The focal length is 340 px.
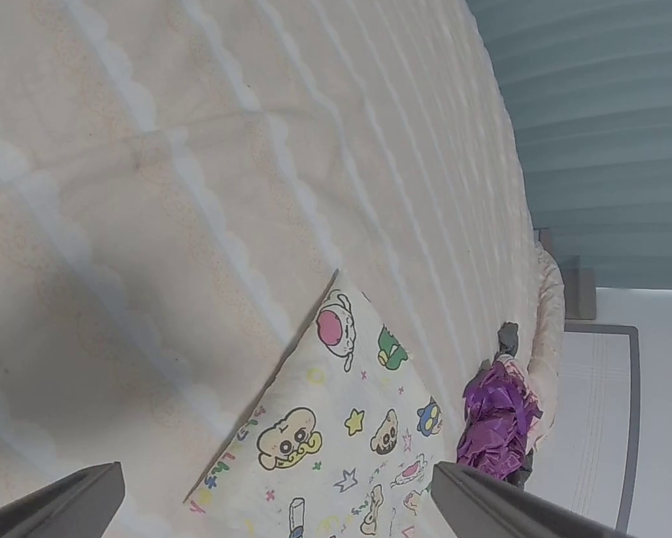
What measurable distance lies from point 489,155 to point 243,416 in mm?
779

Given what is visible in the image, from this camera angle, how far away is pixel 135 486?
132 mm

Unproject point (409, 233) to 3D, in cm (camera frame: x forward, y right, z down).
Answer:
(38.7, 8.3, -4.1)

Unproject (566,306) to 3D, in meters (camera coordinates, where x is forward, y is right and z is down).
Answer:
(1.575, 1.173, 0.160)

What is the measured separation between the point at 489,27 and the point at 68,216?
4.991 feet

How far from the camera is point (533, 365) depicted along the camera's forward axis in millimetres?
1013

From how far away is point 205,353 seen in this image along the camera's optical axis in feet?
0.579

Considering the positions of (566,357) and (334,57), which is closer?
(334,57)

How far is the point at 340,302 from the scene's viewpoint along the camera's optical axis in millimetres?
258

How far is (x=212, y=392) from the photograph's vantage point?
178 mm

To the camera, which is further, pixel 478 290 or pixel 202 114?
pixel 478 290

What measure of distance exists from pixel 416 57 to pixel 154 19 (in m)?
0.407

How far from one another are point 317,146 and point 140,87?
14.4cm

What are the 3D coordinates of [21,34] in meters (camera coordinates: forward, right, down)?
(0.102, -0.144, -0.121)

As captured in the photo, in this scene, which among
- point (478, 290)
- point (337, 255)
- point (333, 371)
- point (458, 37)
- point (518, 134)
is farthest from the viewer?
point (518, 134)

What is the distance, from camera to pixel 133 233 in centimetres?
14.9

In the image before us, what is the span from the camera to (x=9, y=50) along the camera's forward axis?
9.9cm

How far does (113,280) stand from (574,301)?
1929 mm

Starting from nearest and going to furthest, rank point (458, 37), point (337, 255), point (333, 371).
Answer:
1. point (333, 371)
2. point (337, 255)
3. point (458, 37)

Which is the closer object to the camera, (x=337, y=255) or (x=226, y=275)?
(x=226, y=275)

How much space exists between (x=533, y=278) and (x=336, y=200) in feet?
3.667

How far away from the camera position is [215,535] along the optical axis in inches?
6.50

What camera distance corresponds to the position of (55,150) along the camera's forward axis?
120 mm
